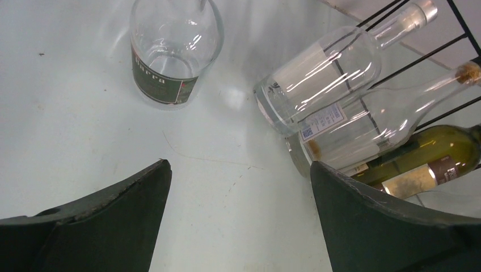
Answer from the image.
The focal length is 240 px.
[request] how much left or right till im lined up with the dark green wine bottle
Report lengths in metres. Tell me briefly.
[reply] Roughly 0.253m to the right for the dark green wine bottle.
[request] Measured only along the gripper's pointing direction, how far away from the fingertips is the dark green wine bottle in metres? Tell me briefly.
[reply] Estimated 0.094m.
